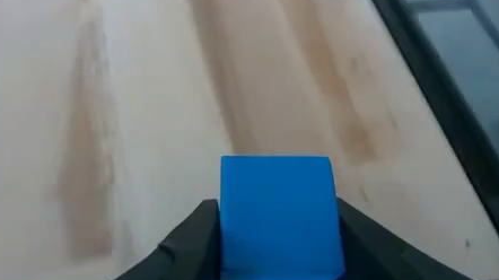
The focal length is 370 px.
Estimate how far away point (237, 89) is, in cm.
14.5
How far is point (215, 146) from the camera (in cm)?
13.2
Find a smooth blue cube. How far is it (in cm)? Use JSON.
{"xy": [281, 250], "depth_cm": 8.6}
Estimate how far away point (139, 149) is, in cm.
12.5
